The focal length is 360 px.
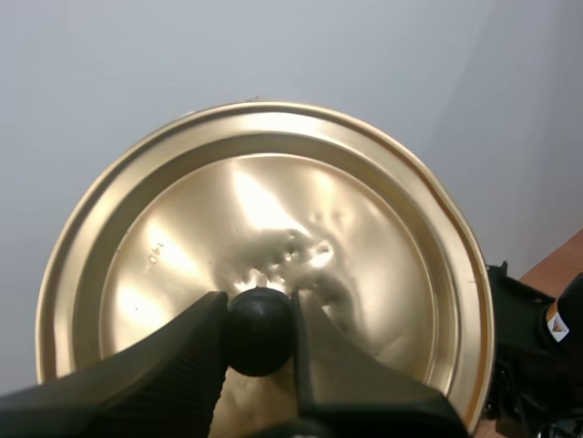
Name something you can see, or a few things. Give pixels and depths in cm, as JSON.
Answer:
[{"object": "lid", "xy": [364, 229], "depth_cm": 14.5}]

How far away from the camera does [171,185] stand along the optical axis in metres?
0.148

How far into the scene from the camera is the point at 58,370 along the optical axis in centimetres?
13.3

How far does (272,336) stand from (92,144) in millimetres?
333

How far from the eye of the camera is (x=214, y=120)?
0.143 meters

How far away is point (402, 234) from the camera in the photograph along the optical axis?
0.145 metres

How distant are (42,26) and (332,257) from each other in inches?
13.68

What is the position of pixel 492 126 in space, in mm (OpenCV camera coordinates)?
(305, -144, 552)

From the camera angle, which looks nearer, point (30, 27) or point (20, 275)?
point (30, 27)

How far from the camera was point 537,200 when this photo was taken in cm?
65.6

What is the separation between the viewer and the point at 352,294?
14.2cm

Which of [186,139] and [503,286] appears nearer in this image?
[186,139]

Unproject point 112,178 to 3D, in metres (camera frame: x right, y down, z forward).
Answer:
(-0.074, -0.016, 0.140)

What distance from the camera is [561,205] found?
68.9cm

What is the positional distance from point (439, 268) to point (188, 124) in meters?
0.116

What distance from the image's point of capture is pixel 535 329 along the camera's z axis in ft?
0.949

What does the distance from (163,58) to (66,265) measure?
285mm

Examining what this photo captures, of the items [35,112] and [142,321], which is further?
[35,112]
